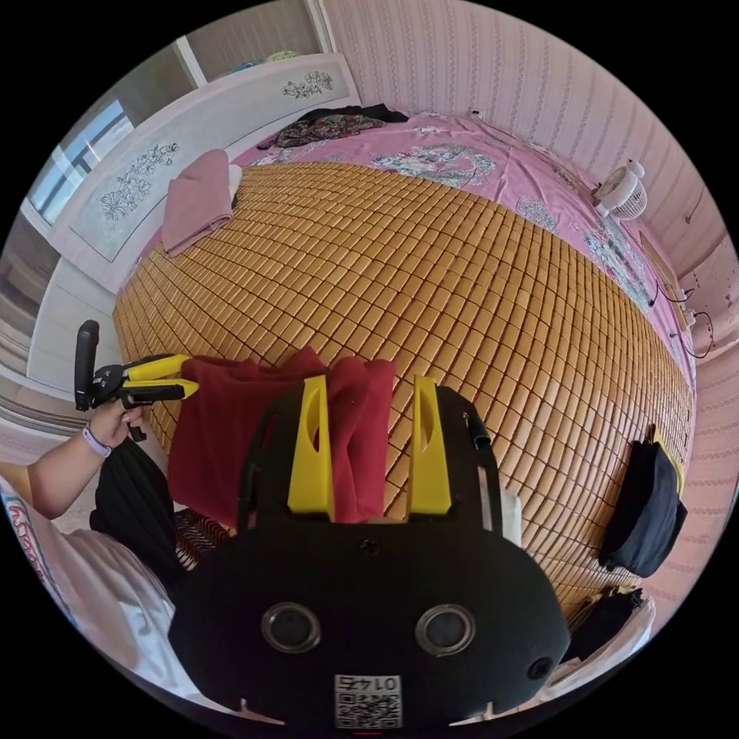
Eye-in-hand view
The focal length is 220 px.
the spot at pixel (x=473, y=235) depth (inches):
12.6
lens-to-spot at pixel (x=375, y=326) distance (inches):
11.7
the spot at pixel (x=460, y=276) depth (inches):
12.0
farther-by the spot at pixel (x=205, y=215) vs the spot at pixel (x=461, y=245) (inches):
1.9
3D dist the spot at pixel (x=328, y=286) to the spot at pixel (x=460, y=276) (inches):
8.3
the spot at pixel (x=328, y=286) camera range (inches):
12.6
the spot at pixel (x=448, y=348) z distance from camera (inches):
10.9
